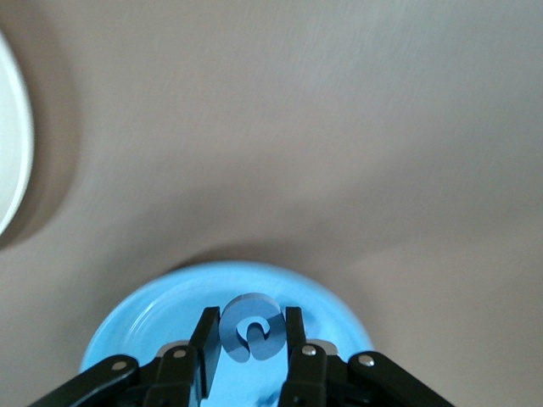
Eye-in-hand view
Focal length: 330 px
| sensor-to-point at (338, 37) distance | 19.2 cm |
| the point at (338, 37) to the blue letter at (251, 330) straight line | 16.9 cm |
| more remote of the point at (22, 215) and the blue letter at (251, 330) | the point at (22, 215) |
| the point at (483, 176) depth estimate | 21.6 cm |
| the point at (517, 153) z distance from camera | 21.3 cm |
| the point at (333, 87) or the point at (245, 379) farther away | the point at (245, 379) |
